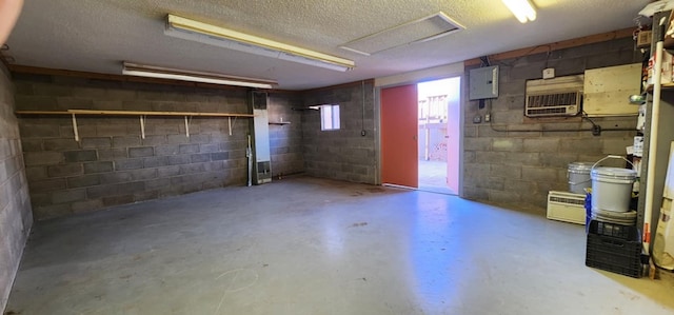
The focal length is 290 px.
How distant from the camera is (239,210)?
4340mm

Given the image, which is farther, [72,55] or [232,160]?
[232,160]

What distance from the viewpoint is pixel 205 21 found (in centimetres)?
261

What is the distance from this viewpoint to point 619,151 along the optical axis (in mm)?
3318

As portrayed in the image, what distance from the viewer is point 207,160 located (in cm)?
588

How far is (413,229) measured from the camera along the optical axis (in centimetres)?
333

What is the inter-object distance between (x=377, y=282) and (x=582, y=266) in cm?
175

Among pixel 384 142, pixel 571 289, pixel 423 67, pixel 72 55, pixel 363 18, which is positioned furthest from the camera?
pixel 384 142

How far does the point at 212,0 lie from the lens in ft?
7.29

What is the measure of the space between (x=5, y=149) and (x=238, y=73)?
115 inches

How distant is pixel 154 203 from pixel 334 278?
403 cm

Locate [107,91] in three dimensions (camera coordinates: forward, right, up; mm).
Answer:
(4688, -3760, 1089)

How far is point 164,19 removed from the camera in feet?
8.34

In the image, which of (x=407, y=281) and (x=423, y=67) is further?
(x=423, y=67)

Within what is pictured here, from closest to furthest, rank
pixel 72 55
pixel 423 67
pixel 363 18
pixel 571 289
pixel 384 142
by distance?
pixel 571 289 → pixel 363 18 → pixel 72 55 → pixel 423 67 → pixel 384 142

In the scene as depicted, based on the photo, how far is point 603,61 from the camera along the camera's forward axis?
3334 millimetres

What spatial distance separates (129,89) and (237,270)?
165 inches

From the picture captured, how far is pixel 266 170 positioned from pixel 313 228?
3488mm

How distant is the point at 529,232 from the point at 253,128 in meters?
5.38

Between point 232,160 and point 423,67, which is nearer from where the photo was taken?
point 423,67

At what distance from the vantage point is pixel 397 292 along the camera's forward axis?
6.81 ft

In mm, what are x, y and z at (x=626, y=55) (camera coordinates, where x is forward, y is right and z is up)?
(3205, 3245, 1147)

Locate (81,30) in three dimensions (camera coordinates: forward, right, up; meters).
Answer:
(2.73, -2.44, 1.22)
